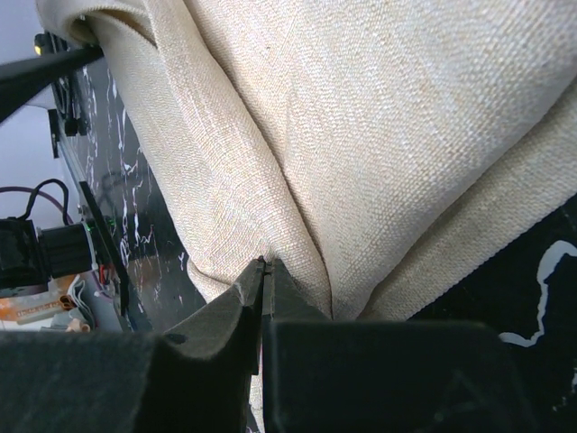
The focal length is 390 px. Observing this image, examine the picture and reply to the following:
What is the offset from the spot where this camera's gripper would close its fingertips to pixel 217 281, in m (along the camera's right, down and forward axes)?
(-0.021, 0.009, 0.020)

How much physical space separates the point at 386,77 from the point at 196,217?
0.353 feet

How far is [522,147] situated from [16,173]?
2.582 feet

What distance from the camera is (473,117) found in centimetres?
7.7

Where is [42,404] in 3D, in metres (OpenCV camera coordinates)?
(-0.019, 0.014, 0.029)

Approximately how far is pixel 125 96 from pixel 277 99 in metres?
0.114

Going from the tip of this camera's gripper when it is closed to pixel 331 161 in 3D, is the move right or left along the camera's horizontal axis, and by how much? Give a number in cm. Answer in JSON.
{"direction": "right", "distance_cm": 2.2}

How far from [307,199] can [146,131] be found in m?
0.109

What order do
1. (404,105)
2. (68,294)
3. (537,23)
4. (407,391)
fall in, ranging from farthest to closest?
1. (68,294)
2. (404,105)
3. (537,23)
4. (407,391)

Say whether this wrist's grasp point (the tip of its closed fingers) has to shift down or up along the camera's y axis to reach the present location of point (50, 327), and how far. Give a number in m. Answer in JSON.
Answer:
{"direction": "down", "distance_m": 0.187}

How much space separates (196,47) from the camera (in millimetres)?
154

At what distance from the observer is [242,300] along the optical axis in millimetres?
99

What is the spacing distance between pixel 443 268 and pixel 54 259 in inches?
18.56

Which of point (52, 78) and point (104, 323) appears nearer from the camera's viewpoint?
point (52, 78)

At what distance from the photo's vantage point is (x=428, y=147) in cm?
8.6

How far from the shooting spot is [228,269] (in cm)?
16.1

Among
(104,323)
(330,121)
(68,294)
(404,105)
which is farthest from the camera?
(68,294)

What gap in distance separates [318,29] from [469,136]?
0.181 feet

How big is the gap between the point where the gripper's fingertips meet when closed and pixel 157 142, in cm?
8.6

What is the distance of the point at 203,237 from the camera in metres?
0.171

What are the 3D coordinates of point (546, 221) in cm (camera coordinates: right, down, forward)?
(5.1, 0.1, 7.7)

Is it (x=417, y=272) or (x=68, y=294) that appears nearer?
(x=417, y=272)

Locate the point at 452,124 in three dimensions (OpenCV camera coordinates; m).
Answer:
(0.034, -0.019, 0.081)

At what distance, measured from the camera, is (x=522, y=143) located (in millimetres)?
76

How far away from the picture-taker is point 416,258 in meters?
0.102

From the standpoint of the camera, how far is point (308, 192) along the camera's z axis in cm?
12.5
